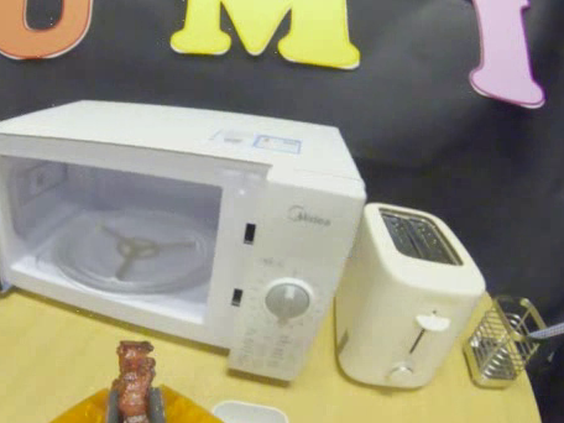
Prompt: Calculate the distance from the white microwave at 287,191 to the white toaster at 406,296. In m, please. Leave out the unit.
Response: 0.184

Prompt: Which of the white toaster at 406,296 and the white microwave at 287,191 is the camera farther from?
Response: white toaster

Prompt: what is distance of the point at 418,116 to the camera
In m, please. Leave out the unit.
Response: 0.710

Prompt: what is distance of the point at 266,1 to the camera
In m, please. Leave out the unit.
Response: 0.664

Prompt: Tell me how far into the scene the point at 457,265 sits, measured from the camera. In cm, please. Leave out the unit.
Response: 44.1

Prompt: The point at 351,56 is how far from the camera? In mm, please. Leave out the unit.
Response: 691

